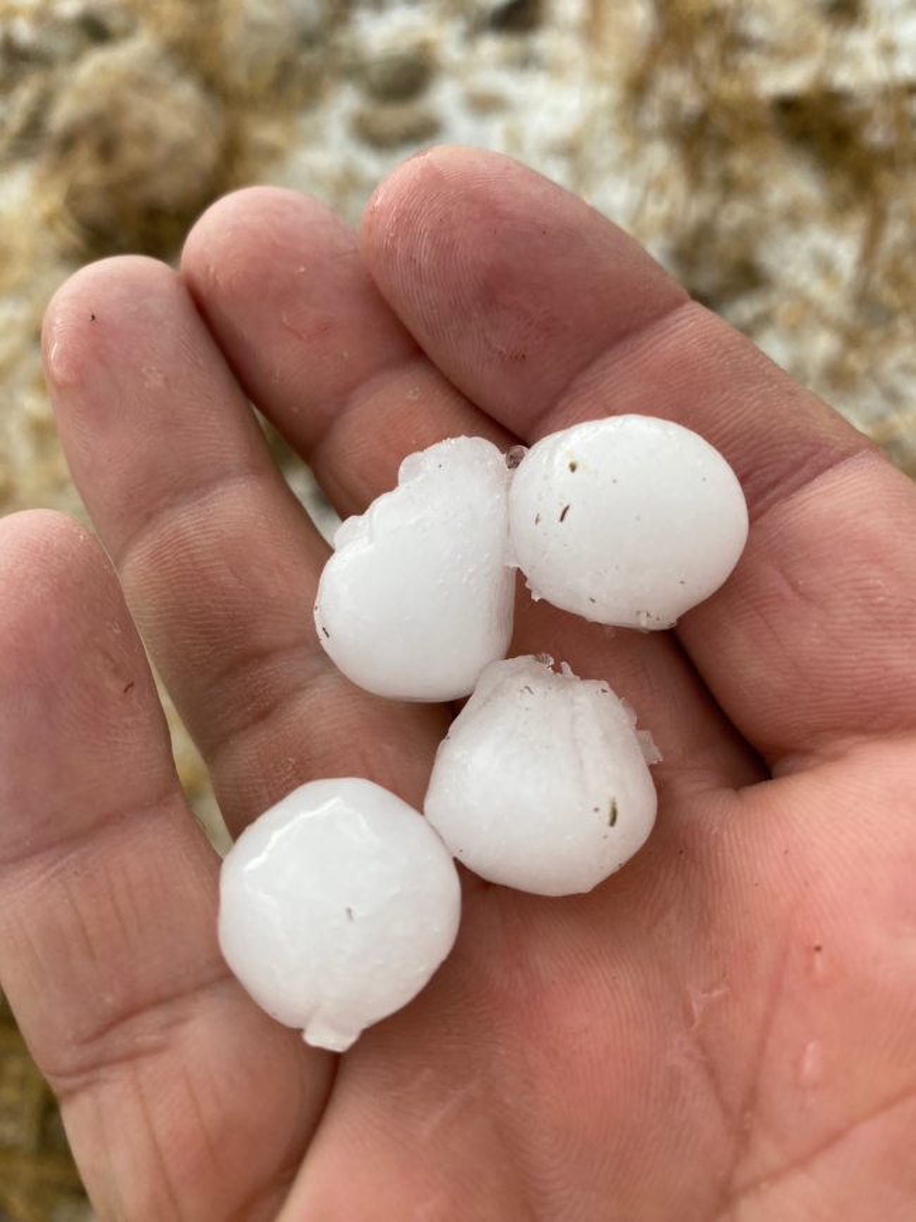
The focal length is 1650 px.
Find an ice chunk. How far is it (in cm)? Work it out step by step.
Pixel: (424, 578)
Edges: (382, 694), (475, 437)
Apparent size = sqrt((475 - 382)**2 + (694 - 437)**2) = 273 px
Actual size ~ 2.7 cm
Depth = focal length * actual size / apparent size = 1650 * 2.7 / 273 = 16.3 cm
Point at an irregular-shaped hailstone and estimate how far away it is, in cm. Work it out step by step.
Pixel: (338, 909)
Edges: (307, 1042), (375, 785)
Apparent size = sqrt((375 - 307)**2 + (1042 - 785)**2) = 266 px
Actual size ~ 2.4 cm
Depth = focal length * actual size / apparent size = 1650 * 2.4 / 266 = 14.9 cm
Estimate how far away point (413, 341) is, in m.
0.178
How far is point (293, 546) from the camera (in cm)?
17.3
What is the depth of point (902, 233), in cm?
23.4
